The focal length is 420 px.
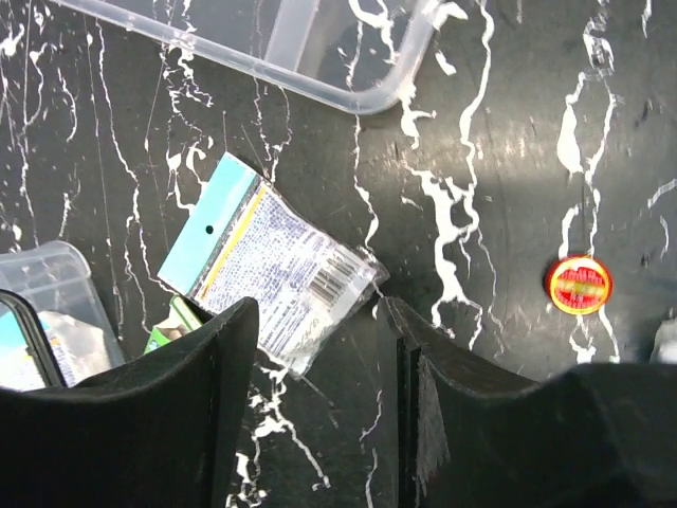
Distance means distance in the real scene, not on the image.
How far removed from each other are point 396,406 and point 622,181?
0.144 metres

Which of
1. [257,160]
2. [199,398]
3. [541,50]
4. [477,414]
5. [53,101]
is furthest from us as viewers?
[53,101]

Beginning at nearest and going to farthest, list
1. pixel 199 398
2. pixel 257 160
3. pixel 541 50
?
pixel 199 398
pixel 541 50
pixel 257 160

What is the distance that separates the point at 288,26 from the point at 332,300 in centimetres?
13.3

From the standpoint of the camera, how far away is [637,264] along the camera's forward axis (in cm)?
17.8

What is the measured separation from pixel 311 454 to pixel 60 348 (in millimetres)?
157

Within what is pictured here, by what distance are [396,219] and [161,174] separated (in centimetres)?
13.1

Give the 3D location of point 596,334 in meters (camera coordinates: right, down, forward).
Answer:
(0.116, 0.035, 0.187)

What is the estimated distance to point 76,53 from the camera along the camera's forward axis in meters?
0.229

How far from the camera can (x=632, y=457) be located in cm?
3.0

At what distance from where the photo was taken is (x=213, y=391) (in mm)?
91

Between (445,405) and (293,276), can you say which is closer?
(445,405)

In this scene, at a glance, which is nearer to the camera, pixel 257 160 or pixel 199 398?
pixel 199 398

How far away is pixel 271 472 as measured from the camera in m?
0.242

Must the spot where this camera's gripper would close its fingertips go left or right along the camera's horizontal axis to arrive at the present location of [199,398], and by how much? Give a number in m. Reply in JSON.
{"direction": "left", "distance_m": 0.019}

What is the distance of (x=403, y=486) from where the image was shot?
0.098 meters

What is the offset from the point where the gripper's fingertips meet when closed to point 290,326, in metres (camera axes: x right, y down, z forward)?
(-0.016, 0.018, 0.060)

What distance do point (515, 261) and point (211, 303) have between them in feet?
0.507

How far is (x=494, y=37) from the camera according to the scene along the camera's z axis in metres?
0.178

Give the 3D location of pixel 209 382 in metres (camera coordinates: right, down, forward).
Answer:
(-0.028, 0.027, 0.089)

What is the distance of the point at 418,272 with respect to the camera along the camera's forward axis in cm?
20.2

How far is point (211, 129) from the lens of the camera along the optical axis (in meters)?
0.217

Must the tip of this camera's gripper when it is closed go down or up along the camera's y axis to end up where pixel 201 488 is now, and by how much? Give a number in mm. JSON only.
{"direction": "down", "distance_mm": 29}

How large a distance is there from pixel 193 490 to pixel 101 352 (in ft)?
0.682

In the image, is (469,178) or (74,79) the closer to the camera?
(469,178)

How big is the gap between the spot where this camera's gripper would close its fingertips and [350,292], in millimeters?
54

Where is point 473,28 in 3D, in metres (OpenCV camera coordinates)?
(0.058, -0.100, 0.180)
